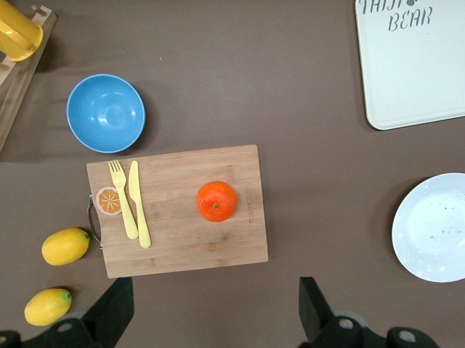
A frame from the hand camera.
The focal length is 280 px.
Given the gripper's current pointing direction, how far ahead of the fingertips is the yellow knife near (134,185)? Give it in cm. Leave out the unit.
37.6
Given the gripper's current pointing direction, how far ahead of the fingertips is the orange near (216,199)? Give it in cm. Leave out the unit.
32.6
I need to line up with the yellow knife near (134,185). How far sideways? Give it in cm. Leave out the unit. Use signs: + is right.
-18.2
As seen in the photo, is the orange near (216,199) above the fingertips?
yes
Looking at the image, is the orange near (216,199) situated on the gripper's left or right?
left
